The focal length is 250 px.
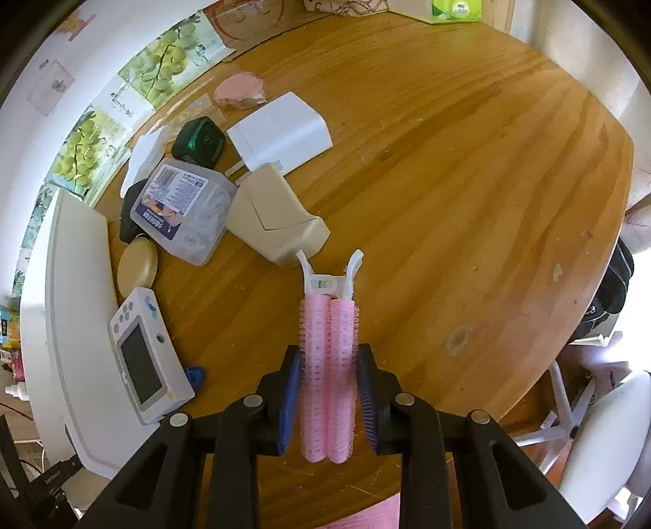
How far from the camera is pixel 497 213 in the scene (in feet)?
0.401

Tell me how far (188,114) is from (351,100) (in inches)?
5.87

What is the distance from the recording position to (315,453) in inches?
4.02

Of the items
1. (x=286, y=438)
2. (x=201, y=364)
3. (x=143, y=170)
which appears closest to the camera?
(x=286, y=438)

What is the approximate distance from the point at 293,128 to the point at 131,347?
0.599 ft

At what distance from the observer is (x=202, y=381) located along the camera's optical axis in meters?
0.141

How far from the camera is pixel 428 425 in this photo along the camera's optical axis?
6.1cm

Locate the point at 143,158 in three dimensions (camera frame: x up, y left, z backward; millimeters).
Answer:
(133, 196, -184)

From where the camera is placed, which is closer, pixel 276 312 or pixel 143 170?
pixel 276 312

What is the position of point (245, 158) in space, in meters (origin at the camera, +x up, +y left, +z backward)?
(0.076, 0.050, -0.131)

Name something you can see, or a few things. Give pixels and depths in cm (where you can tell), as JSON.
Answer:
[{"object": "wooden table", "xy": [467, 195], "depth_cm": 12.8}, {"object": "white bin", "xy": [61, 305]}, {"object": "pink hair-roller clip", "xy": [329, 358], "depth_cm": 10.7}]

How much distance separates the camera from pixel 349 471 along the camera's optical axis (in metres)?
0.114

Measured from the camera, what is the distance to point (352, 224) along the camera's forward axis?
0.139 metres

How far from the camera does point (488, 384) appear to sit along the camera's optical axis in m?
0.108

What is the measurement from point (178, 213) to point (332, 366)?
0.126 metres

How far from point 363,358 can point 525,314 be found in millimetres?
98

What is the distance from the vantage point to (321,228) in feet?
0.408

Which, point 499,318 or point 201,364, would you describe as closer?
point 499,318
